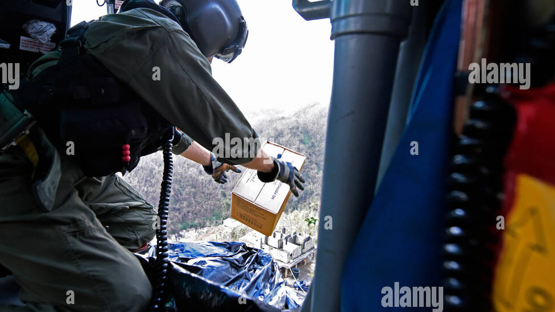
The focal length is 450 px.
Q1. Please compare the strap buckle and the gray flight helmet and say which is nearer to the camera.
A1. From the camera's viewpoint, the closer of the strap buckle and the gray flight helmet is the strap buckle.

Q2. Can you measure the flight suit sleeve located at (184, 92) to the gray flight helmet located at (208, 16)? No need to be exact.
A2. Measured point to point, the flight suit sleeve located at (184, 92) and the gray flight helmet located at (208, 16) are 1 ft apart.

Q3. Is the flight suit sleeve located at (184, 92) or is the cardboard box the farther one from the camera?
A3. Out of the flight suit sleeve located at (184, 92) and the cardboard box, the one further from the camera is the cardboard box.

